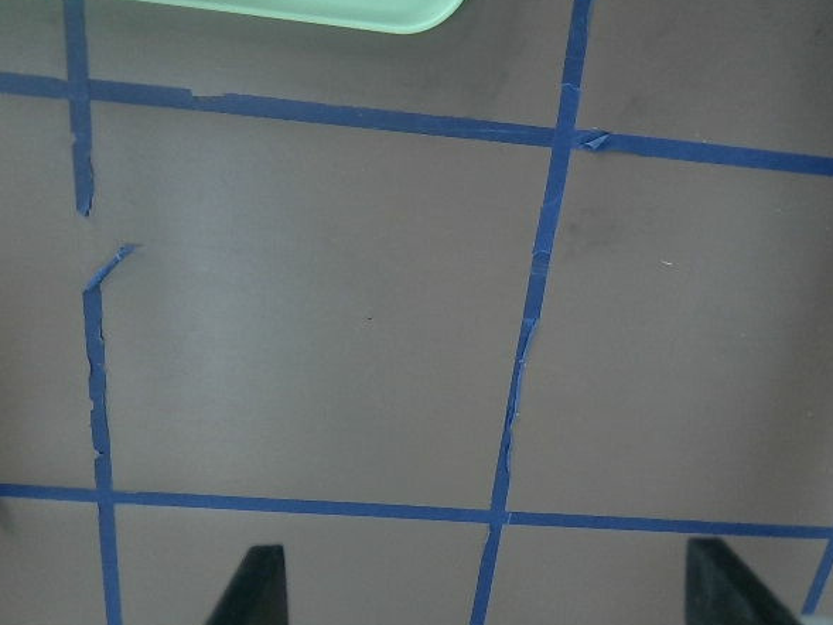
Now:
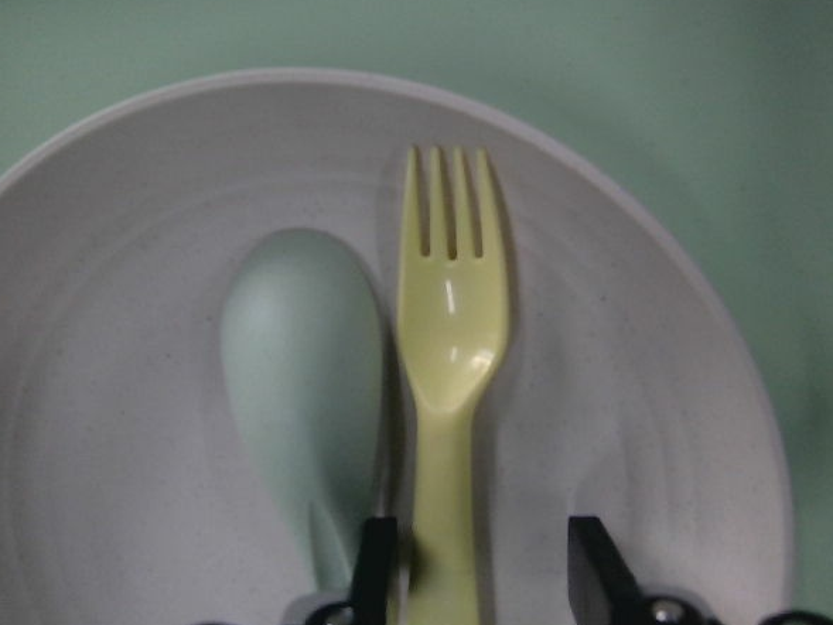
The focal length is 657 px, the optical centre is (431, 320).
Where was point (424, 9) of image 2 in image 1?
out of view
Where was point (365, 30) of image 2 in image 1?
out of view
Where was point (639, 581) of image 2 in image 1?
on the gripper
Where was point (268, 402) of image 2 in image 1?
out of view
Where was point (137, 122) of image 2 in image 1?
out of view
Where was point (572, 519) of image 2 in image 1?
on the gripper
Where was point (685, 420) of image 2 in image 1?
out of view
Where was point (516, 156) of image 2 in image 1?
out of view
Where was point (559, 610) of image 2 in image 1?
out of view
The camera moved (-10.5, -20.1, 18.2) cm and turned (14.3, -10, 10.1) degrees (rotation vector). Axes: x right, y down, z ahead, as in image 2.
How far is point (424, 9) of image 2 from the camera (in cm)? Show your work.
In image 1: out of view, so can't triangulate
Estimated depth ≈ 15.1 cm
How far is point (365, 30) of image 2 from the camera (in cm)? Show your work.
In image 1: out of view, so can't triangulate
Estimated depth ≈ 15.3 cm
